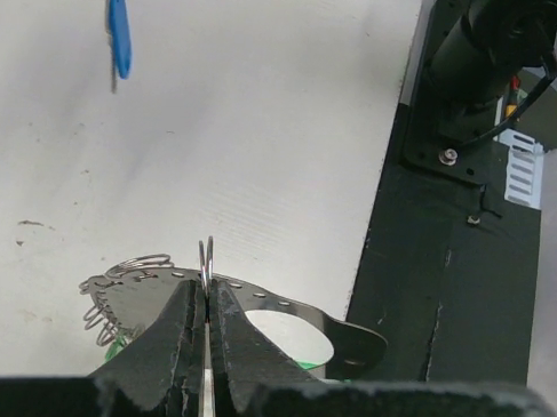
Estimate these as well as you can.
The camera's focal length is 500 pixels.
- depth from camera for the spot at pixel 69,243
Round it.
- 33 cm.
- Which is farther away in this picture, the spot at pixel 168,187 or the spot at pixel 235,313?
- The spot at pixel 168,187.
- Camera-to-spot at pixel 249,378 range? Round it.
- 8 cm.
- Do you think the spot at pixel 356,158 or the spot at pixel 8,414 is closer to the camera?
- The spot at pixel 8,414.
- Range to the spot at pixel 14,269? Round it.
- 32 cm.
